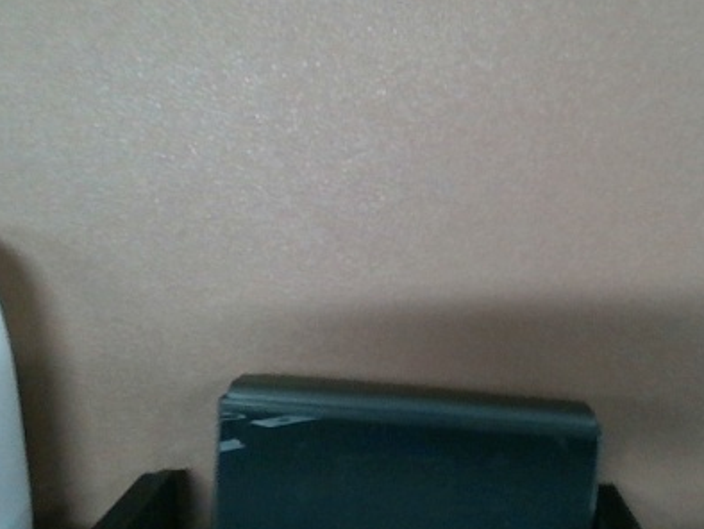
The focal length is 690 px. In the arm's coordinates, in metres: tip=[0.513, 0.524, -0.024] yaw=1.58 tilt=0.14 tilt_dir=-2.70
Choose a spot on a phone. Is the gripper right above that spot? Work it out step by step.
Phone: pixel (402, 520)
Where the gripper would land: (384, 495)
Gap right in the image ≈ 0.007 m
Gap up in the image ≈ 0.008 m (as if seen from straight overhead; perspective puts the point's pixel below the landing spot)
Image right, in the arm's axes = (cos(yaw), sin(yaw)) = (cos(1.58), sin(1.58)) = (-0.009, 1.000)
Image up, in the arm's axes = (-sin(yaw), cos(yaw)) = (-1.000, -0.009)
Move = gap right × image right + gap up × image up = 0.007 × (-0.009, 1.000) + 0.008 × (-1.000, -0.009) = (-0.008, 0.007) m
Goal = tip + move = (0.513, 0.524) + (-0.008, 0.007) = (0.505, 0.531) m
Length of the move = √((-0.008)² + 0.007²) = 0.011 m
Lined up (within 0.02 m)? 0.011 < 0.02, so yes
